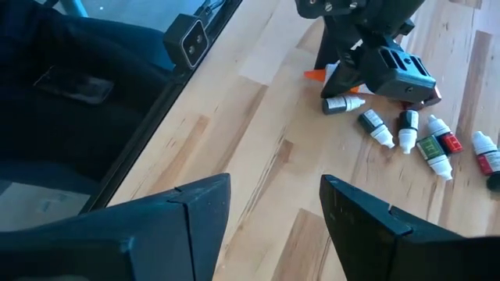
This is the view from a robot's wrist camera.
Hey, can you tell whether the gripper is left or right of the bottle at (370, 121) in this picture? left
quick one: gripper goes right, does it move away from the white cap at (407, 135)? No.
